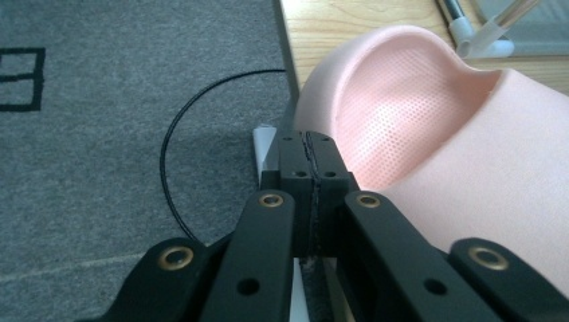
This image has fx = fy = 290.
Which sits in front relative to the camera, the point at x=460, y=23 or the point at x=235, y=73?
the point at x=460, y=23

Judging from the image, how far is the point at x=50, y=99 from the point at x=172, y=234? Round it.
I'd say 49 cm.

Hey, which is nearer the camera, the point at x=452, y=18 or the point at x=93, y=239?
The point at x=452, y=18 sits closer.

